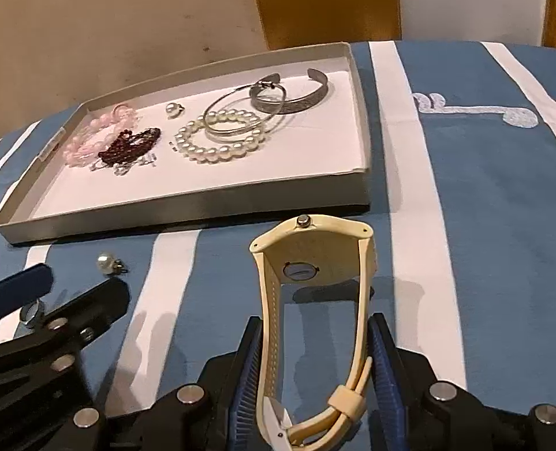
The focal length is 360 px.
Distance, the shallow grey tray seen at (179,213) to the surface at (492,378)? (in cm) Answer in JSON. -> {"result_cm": 17.7}
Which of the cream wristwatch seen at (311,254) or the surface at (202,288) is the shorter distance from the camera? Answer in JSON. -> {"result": "cream wristwatch seen at (311,254)"}
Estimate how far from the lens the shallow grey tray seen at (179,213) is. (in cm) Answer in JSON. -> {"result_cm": 19.8}
